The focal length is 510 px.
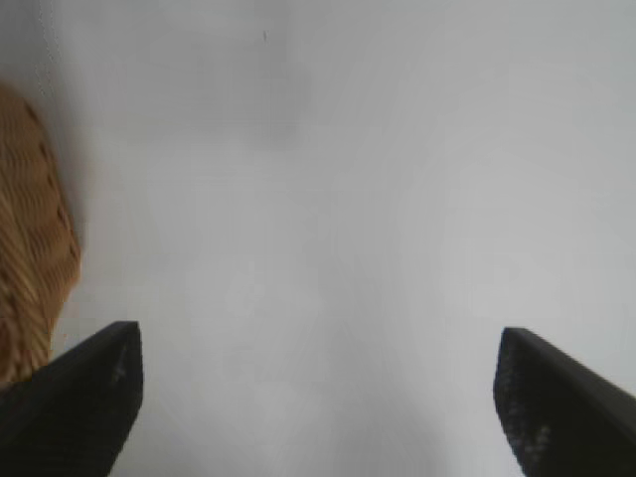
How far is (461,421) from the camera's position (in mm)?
346

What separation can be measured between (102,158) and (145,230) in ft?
0.157

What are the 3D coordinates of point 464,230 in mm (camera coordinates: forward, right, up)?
(312, 88, -2)

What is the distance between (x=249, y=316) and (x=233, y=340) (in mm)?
21

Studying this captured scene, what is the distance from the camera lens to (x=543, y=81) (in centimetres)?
28.4

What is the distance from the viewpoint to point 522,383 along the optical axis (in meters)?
0.110

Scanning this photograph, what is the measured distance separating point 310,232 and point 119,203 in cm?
11.5

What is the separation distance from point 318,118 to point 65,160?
15.0 cm

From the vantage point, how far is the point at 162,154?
300 mm

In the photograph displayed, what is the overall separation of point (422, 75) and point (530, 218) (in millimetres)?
109

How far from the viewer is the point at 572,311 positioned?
1.072 ft

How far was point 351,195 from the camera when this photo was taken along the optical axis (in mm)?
298

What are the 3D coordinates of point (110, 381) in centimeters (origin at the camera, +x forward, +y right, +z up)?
(10.4, -4.3, -3.1)

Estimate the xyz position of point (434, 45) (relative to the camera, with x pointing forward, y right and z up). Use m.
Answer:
(0.279, 0.062, 0.099)

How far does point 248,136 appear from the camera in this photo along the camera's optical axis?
295mm

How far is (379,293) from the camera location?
1.057ft

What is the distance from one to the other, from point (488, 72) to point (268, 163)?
13.3 centimetres

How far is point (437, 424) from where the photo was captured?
34.7 centimetres
